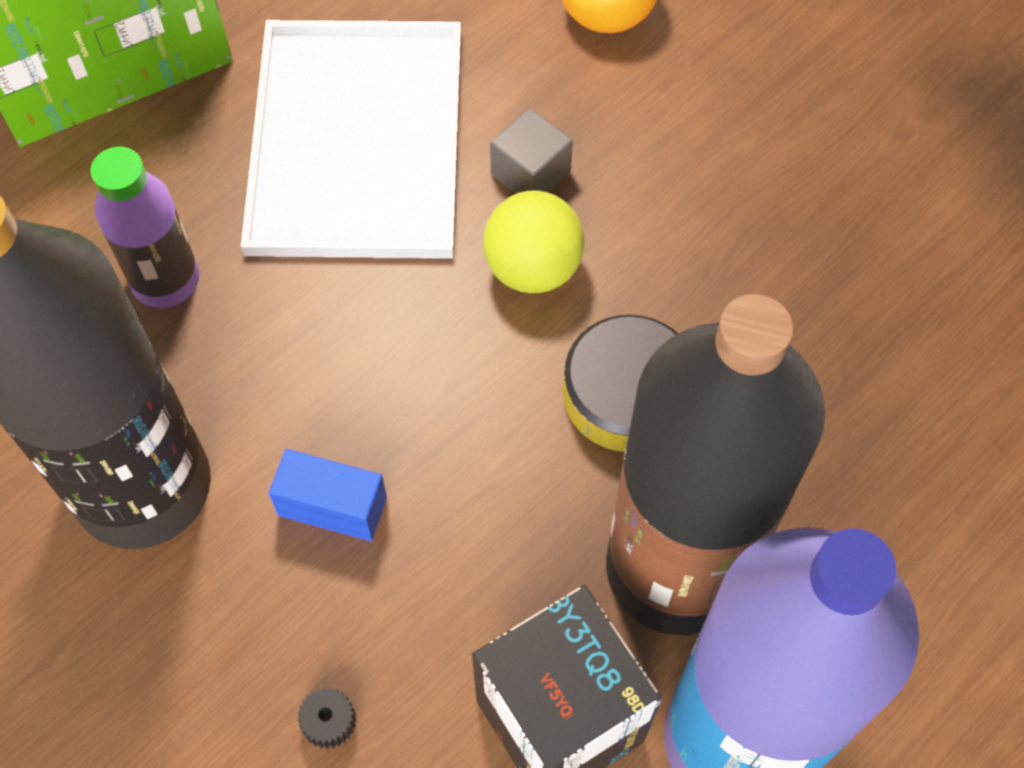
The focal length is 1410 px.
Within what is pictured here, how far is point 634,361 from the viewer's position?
2.911 feet

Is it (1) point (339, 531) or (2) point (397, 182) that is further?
(2) point (397, 182)

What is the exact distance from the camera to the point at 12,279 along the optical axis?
630mm

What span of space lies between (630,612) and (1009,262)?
36.4cm

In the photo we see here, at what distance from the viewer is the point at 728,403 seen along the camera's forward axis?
23.96 inches

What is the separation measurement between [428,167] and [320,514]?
0.900ft

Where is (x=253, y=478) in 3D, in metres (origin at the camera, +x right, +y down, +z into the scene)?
(-0.163, 0.060, 0.890)

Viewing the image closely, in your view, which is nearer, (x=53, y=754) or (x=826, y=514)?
(x=53, y=754)

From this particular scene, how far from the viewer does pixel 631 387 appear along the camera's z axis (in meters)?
0.879

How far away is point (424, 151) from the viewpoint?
3.265ft

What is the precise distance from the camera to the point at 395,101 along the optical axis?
39.92 inches

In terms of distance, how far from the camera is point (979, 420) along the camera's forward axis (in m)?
0.908

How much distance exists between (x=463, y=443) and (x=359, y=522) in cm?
9.4

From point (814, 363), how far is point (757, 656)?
374mm

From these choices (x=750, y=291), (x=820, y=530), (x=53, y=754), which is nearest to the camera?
(x=820, y=530)

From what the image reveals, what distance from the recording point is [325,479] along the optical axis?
847mm

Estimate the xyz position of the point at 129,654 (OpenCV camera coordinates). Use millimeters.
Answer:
(-228, 161, 841)

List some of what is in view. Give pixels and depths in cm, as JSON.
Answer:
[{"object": "ball", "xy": [533, 242], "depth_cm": 89.4}, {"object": "gear", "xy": [322, 708], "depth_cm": 81.0}]
